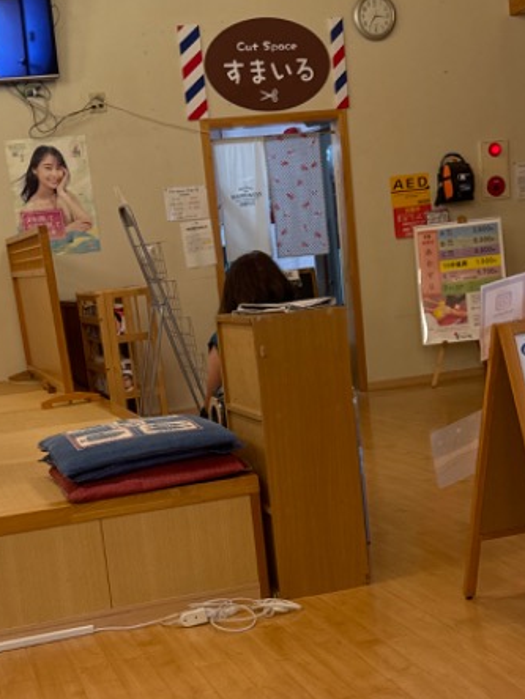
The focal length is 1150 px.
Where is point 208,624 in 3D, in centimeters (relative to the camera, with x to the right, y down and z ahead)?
(-16, 84, 346)

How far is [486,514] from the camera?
333cm

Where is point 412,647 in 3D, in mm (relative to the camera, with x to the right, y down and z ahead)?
(412, 820, 3099)

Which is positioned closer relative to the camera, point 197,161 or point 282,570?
point 282,570

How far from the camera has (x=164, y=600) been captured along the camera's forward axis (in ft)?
11.7

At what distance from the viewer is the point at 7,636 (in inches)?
134

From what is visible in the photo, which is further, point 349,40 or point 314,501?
point 349,40

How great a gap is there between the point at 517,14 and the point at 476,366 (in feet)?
8.31

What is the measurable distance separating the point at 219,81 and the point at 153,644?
17.8 feet

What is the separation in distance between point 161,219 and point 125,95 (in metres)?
0.84

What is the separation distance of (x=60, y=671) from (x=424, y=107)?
20.2 ft

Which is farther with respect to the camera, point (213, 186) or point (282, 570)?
point (213, 186)

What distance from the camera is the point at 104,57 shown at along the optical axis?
7.85 metres

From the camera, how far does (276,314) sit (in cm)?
360

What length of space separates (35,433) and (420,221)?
4.13 metres

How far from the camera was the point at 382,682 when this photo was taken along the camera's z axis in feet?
9.43

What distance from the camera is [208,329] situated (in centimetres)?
811

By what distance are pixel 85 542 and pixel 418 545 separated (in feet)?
4.27

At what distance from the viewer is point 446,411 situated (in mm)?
7272

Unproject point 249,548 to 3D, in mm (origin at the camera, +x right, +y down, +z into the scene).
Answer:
(-40, 639, 3642)

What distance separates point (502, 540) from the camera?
13.7ft
